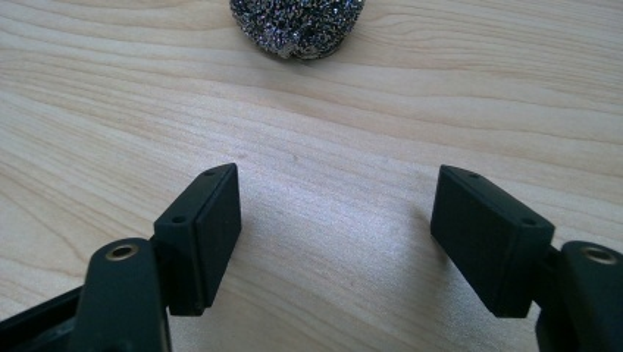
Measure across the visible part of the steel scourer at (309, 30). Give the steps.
Real span ≈ 4.6 cm
Opposite edges: (241, 30), (351, 30)
Span in pixels = 351 − 241 = 110 px
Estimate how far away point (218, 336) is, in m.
0.090
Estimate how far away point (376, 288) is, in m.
0.097
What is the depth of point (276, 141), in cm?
12.2
